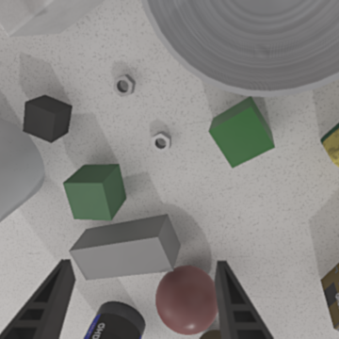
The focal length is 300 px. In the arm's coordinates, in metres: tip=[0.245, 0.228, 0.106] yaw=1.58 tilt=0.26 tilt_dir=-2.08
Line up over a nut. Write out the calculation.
Nut: at (157, 145)
Going straight down, the gripper lands at: (190, 159)
Gap right in the image ≈ -0.025 m
Gap up in the image ≈ 0.010 m
Image right, in the arm's axes = (cos(yaw), sin(yaw)) = (cos(1.58), sin(1.58)) = (-0.009, 1.000)
Image up, in the arm's axes = (-sin(yaw), cos(yaw)) = (-1.000, -0.009)
Move = gap right × image right + gap up × image up = -0.025 × (-0.009, 1.000) + 0.010 × (-1.000, -0.009) = (-0.010, -0.025) m
Goal = tip + move = (0.245, 0.228) + (-0.010, -0.025) = (0.235, 0.203) m
Length of the move = √((-0.010)² + (-0.025)²) = 0.027 m
Lined up before the move (within 0.02 m)? 0.027 ≥ 0.02, so no
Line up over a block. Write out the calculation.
Block: at (241, 133)
Going straight down, the gripper lands at: (190, 159)
Gap right in the image ≈ 0.033 m
Gap up in the image ≈ 0.033 m
Image right, in the arm's axes = (cos(yaw), sin(yaw)) = (cos(1.58), sin(1.58)) = (-0.009, 1.000)
Image up, in the arm's axes = (-sin(yaw), cos(yaw)) = (-1.000, -0.009)
Move = gap right × image right + gap up × image up = 0.033 × (-0.009, 1.000) + 0.033 × (-1.000, -0.009) = (-0.033, 0.033) m
Goal = tip + move = (0.245, 0.228) + (-0.033, 0.033) = (0.212, 0.261) m
Length of the move = √((-0.033)² + 0.033²) = 0.047 m
Lined up before the move (within 0.02 m)? 0.047 ≥ 0.02, so no
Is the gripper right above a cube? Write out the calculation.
Cube: at (46, 118)
Going straight down, the gripper lands at: (190, 159)
Gap right in the image ≈ -0.099 m
Gap up in the image ≈ 0.030 m
Image right, in the arm's axes = (cos(yaw), sin(yaw)) = (cos(1.58), sin(1.58)) = (-0.009, 1.000)
Image up, in the arm's axes = (-sin(yaw), cos(yaw)) = (-1.000, -0.009)
Move = gap right × image right + gap up × image up = -0.099 × (-0.009, 1.000) + 0.030 × (-1.000, -0.009) = (-0.029, -0.099) m
Goal = tip + move = (0.245, 0.228) + (-0.029, -0.099) = (0.216, 0.129) m
Length of the move = √((-0.029)² + (-0.099)²) = 0.103 m
Lined up (within 0.02 m)? 0.103 ≥ 0.02, so no
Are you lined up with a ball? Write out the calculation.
Ball: at (187, 299)
Going straight down, the gripper lands at: (190, 159)
Gap right in the image ≈ 0.008 m
Gap up in the image ≈ -0.094 m
Image right, in the arm's axes = (cos(yaw), sin(yaw)) = (cos(1.58), sin(1.58)) = (-0.009, 1.000)
Image up, in the arm's axes = (-sin(yaw), cos(yaw)) = (-1.000, -0.009)
Move = gap right × image right + gap up × image up = 0.008 × (-0.009, 1.000) + (-0.094) × (-1.000, -0.009) = (0.094, 0.009) m
Goal = tip + move = (0.245, 0.228) + (0.094, 0.009) = (0.339, 0.237) m
Length of the move = √(0.094² + 0.009²) = 0.094 m
Lined up (within 0.02 m)? 0.094 ≥ 0.02, so no
